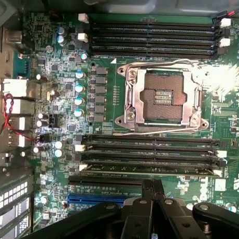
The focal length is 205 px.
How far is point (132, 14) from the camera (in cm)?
22.3
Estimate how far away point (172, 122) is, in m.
0.223
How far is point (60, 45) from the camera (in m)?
0.227
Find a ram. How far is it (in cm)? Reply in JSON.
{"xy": [148, 169], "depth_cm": 22.4}
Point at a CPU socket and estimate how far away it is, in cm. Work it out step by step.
Location: (163, 98)
Opposite edges: (125, 96), (201, 96)
Size in the image = 201 - 125 = 76 px
True size ≈ 8.1 cm
Depth = focal length × true size / size in the image = 205 × 8.1 / 76 = 21.8 cm
